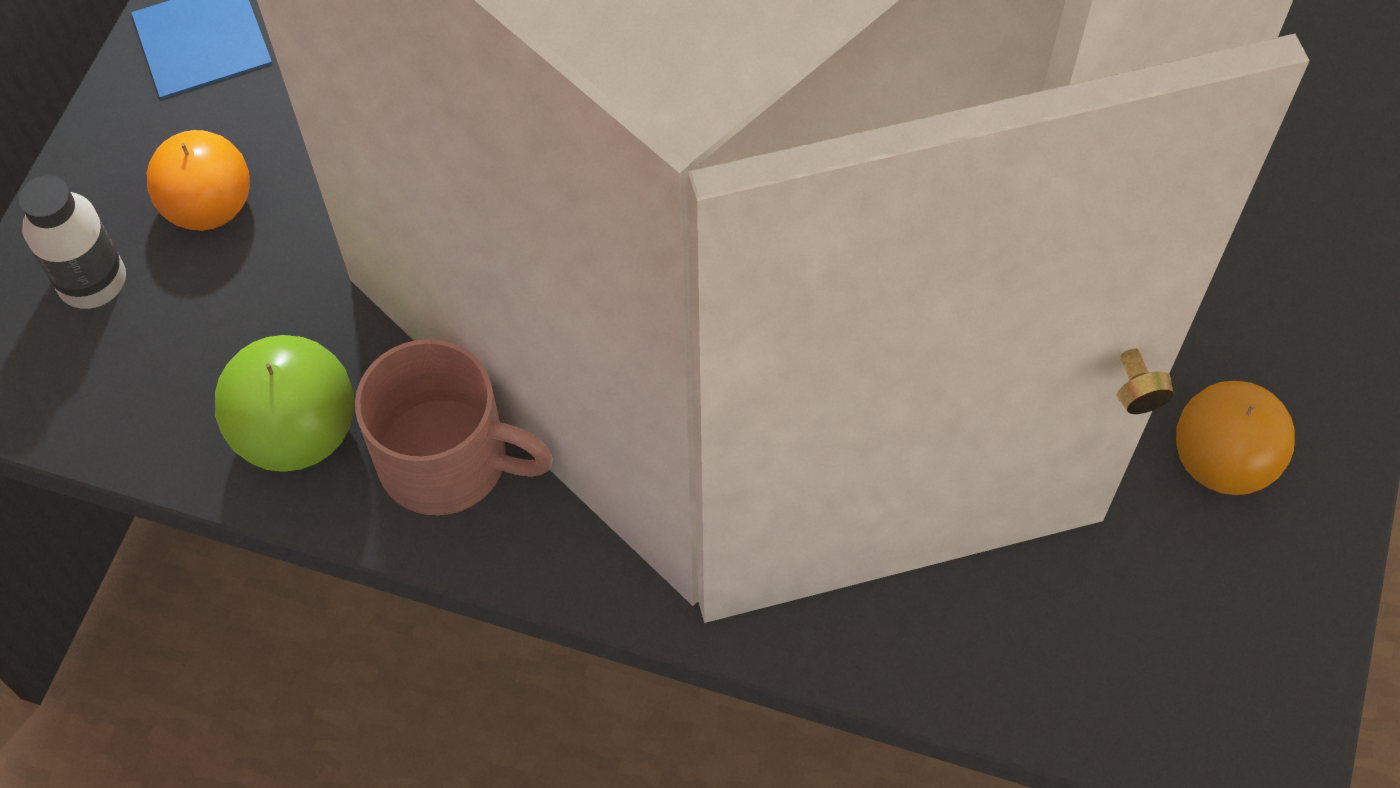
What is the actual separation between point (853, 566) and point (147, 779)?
0.884 metres

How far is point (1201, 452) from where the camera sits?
3.633 feet

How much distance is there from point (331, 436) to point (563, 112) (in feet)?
1.372

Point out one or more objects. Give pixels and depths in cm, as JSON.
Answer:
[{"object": "tile", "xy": [199, 42], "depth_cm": 131.0}, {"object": "bottle", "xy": [70, 243], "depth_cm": 115.3}]

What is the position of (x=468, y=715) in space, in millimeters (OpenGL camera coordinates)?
(-213, -296, -1725)

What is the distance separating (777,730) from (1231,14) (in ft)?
2.827

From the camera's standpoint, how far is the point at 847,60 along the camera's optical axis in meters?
1.017

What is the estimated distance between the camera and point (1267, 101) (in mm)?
758

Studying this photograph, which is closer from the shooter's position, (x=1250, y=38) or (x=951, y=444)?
(x=951, y=444)

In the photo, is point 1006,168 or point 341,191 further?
point 341,191

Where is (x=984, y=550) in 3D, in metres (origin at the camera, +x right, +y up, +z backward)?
(0.171, -0.094, -1.125)

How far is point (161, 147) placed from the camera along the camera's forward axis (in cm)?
120.7

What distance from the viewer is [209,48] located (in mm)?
1307

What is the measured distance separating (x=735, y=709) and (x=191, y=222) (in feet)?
2.450

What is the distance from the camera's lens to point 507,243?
0.927 m

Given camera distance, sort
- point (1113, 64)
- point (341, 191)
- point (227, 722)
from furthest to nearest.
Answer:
point (227, 722) → point (341, 191) → point (1113, 64)

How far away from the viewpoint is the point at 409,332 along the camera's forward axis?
119.5 cm

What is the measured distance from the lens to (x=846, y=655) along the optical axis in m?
1.100
